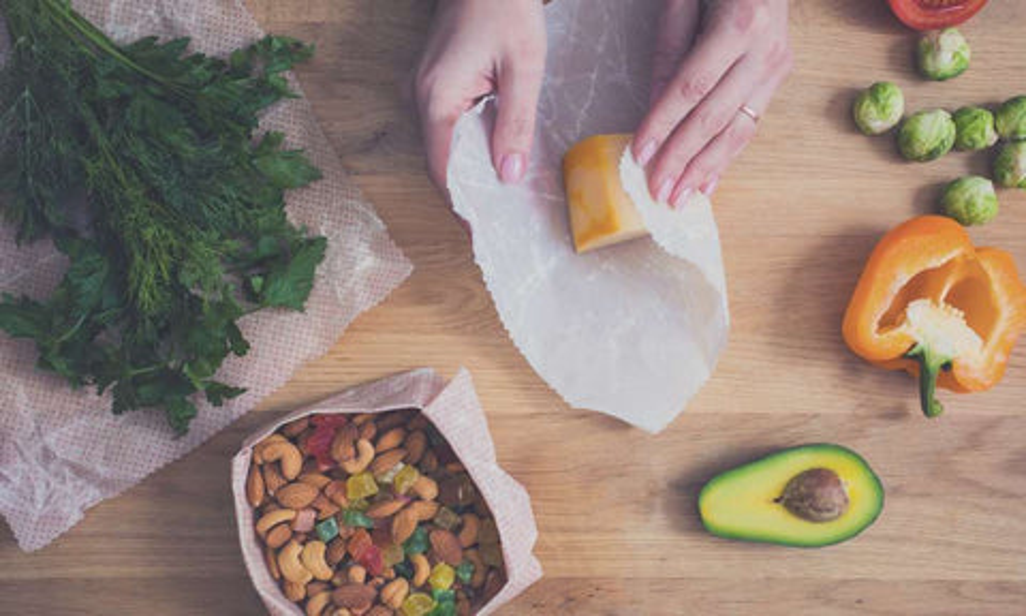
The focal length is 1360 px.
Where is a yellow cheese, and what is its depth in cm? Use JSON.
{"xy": [599, 193], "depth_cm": 73.4}
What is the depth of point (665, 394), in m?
0.78
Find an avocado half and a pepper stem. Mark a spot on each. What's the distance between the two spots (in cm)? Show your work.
Avocado half: pixel (766, 499), depth ≈ 78.4 cm
Pepper stem: pixel (928, 377), depth ≈ 77.6 cm
Gap in the image plane ≈ 11.5 cm
Depth gap = 78.4 - 77.6 = 0.8 cm
Total distance = √(gap in the image plane² + depth gap²) = √(11.5² + 0.8²) = 11.5 cm
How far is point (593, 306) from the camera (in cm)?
78.5
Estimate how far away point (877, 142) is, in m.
0.81
